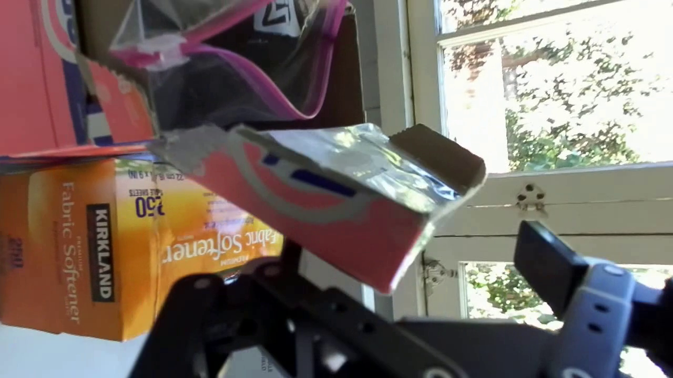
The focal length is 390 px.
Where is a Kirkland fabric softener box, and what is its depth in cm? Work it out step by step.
Position in the image: (113, 226)
Edge pixels: (141, 159), (141, 333)
Apparent size = 333 - 159 = 174 px
Actual size ≈ 10.4 cm
Depth = focal length * actual size / apparent size = 390 * 10.4 / 174 = 23.3 cm
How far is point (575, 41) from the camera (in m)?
0.634
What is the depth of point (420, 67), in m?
0.689
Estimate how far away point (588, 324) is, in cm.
8.5
